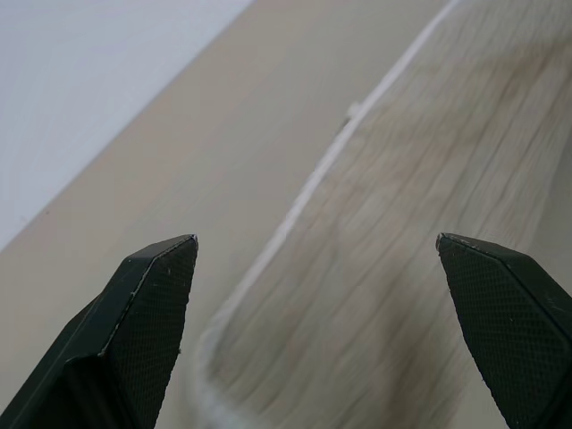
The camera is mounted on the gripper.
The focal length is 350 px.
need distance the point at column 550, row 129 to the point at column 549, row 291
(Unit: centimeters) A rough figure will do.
14 centimetres
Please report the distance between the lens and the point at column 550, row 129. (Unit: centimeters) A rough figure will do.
17 centimetres
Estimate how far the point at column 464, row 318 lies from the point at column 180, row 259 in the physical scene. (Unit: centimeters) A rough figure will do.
8 centimetres
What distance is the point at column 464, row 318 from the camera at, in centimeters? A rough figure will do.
9 centimetres
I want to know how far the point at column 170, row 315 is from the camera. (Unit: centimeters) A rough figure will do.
8 centimetres
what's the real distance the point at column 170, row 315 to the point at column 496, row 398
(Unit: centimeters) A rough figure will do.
7 centimetres
